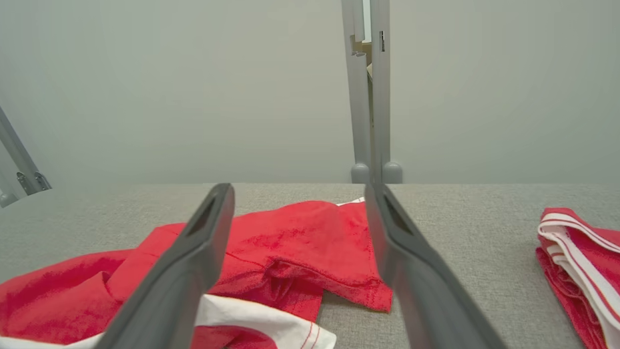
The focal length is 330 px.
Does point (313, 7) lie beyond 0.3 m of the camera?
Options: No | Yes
Yes
